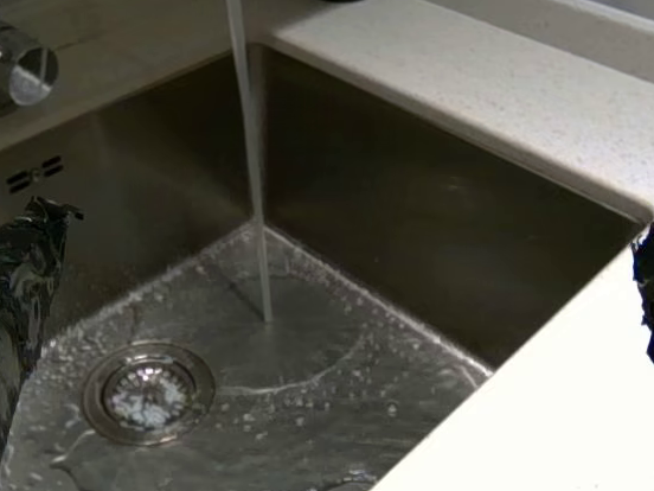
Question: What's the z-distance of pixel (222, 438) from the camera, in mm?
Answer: 634 mm

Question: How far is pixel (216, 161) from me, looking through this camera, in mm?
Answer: 765 mm

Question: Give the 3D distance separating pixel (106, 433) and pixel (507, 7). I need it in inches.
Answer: 20.5 in

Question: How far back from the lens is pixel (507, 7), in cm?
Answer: 74.0 cm

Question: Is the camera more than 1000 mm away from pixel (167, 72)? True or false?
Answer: false

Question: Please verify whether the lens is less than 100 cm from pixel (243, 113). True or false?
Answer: true

